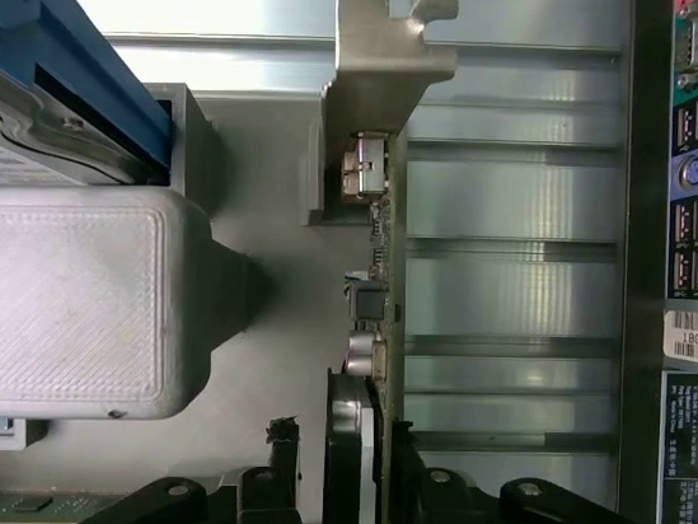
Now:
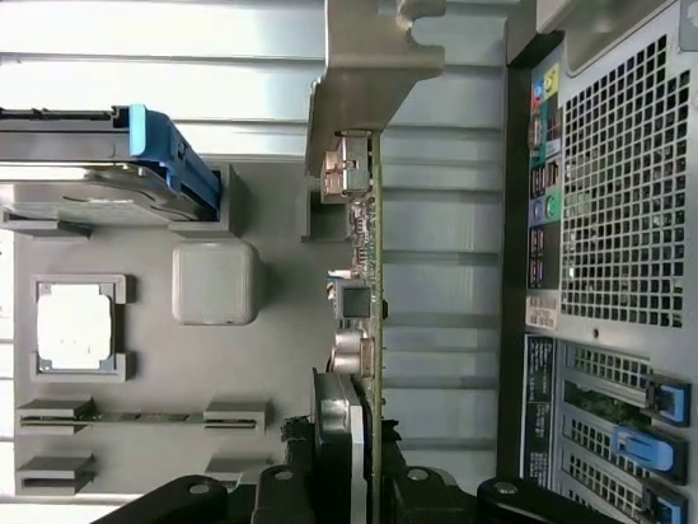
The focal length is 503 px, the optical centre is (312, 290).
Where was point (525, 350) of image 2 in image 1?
[663, 396]
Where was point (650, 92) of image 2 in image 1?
out of view
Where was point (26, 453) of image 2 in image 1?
out of view
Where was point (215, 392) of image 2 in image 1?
[173, 459]
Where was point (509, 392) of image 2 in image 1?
[635, 462]
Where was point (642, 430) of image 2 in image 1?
out of view
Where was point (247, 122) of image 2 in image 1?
[223, 41]
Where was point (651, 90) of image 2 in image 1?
out of view
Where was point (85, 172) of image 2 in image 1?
out of view
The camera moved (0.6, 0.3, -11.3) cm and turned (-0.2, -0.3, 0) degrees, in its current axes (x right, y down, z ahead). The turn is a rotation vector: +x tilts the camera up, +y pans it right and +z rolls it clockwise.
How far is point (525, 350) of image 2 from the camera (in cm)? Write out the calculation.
Same point in image 1: (663, 396)
Lens distortion: small
Corrected for the turn = (663, 396) rotated by (0.2, 0.3, 0) degrees = (667, 395)
Disparity in x = 667 - 525 = 142 px
Pixels from centre = 667 - 312 = 355 px
Depth = (focal length * move right - pixels from centre * move ahead) / disparity = (503 * 0.6 - 355 * (-11.3)) / 142 = (301.8 - (-4011.5)) / 142 = 4313.3 / 142 = 30.4 cm
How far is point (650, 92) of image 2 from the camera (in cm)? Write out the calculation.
Same point in image 1: out of view, so can't triangulate
Estimated depth ≈ 19.6 cm
